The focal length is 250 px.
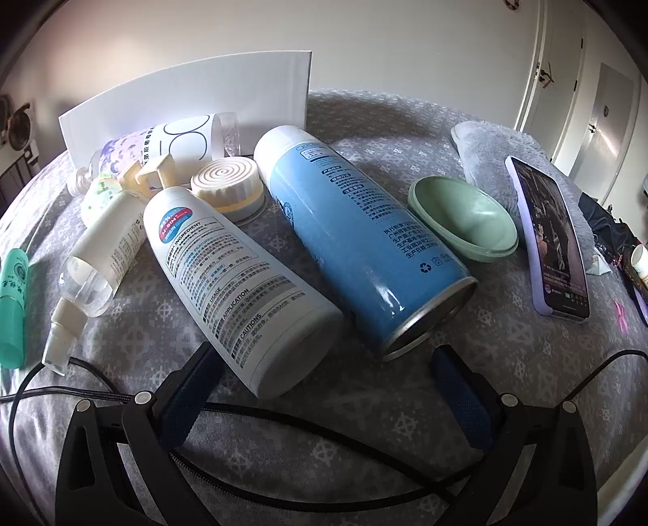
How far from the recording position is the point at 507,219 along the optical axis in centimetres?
12.0

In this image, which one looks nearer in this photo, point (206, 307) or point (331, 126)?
point (206, 307)

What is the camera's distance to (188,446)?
72mm

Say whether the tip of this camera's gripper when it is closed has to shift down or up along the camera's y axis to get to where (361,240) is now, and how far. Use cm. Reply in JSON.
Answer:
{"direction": "up", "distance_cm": 5.0}

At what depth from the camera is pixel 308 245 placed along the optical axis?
0.381 ft

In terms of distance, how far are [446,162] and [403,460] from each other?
282 millimetres

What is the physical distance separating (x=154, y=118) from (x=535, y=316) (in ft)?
1.137

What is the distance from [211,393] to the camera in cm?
8.8

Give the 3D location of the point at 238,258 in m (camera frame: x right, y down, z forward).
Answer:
(-0.032, -0.006, 0.089)

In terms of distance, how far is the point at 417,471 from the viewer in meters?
0.070

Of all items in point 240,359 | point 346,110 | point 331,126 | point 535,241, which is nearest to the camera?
point 240,359

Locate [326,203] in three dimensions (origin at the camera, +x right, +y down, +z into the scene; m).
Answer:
(0.001, -0.032, 0.107)

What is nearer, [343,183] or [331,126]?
[343,183]

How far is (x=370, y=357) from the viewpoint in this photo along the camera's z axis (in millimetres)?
104

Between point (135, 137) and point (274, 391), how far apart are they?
230mm

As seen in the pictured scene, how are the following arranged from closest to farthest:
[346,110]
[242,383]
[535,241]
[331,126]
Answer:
[242,383] → [535,241] → [331,126] → [346,110]

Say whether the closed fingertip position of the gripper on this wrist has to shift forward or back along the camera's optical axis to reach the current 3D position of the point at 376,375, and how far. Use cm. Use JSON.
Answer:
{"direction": "back", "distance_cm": 3.0}

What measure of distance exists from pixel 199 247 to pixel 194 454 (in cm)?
8.4

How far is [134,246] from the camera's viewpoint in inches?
4.89

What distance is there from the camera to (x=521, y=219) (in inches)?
5.87

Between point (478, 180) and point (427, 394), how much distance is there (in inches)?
7.14

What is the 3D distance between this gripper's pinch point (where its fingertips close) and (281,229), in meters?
0.075

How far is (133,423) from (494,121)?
1.873m

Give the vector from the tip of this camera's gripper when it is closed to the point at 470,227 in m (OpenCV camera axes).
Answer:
(0.089, -0.067, 0.007)

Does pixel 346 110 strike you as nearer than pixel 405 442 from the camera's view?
No

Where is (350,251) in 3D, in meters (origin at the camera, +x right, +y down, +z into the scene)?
(0.010, -0.009, 0.095)

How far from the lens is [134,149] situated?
147mm
